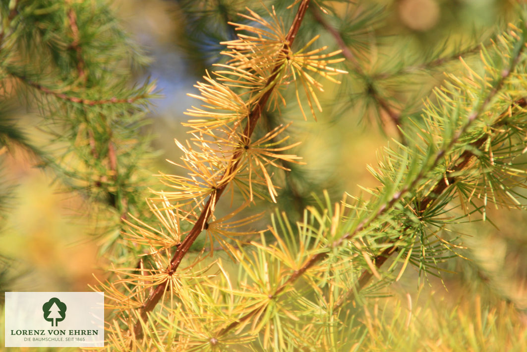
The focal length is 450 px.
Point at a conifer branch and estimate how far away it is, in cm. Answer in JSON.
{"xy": [404, 192], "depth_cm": 21.8}
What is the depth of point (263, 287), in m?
0.246
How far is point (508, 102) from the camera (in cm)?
22.1
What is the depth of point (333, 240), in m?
0.226
